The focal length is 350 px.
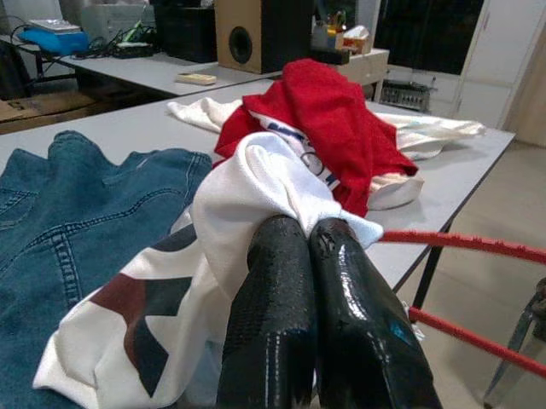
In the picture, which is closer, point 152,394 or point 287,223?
point 287,223

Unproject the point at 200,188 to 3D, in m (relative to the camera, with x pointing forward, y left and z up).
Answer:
(0.106, 0.023, 0.005)

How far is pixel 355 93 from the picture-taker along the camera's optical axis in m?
0.52

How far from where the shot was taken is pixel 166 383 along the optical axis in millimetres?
150

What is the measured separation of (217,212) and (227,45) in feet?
3.99

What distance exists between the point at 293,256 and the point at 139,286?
0.13m

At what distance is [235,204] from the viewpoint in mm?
95

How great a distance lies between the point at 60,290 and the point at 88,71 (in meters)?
1.11

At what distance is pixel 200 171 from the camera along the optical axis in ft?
1.43

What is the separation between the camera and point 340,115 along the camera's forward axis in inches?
18.59

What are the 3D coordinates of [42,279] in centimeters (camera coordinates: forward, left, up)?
(27.1, 18.2, -5.9)

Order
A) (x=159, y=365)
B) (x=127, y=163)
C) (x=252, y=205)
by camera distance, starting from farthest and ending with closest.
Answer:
(x=127, y=163), (x=159, y=365), (x=252, y=205)

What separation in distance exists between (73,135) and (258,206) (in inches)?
19.28

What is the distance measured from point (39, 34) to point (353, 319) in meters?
1.69

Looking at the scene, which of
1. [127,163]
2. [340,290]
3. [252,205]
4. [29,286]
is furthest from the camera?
[127,163]

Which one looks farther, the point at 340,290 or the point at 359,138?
the point at 359,138

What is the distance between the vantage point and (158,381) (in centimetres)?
15.5

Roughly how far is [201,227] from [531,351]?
3.392 feet

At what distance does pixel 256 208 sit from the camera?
9.2 centimetres

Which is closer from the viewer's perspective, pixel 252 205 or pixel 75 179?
pixel 252 205

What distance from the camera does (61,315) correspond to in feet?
0.82

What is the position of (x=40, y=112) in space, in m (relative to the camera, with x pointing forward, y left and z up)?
(1.228, 0.833, 0.327)

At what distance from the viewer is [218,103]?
2.562 ft
